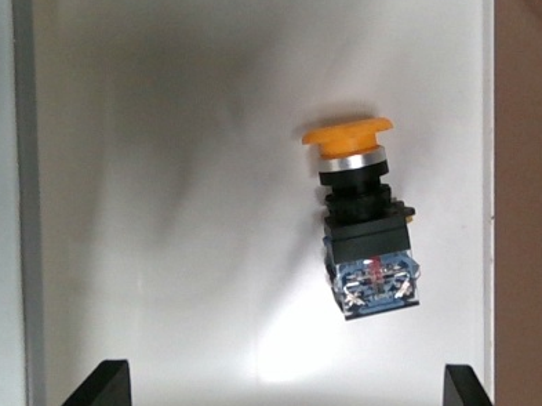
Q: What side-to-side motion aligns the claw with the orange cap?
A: right by 18 mm
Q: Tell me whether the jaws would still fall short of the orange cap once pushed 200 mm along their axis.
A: no
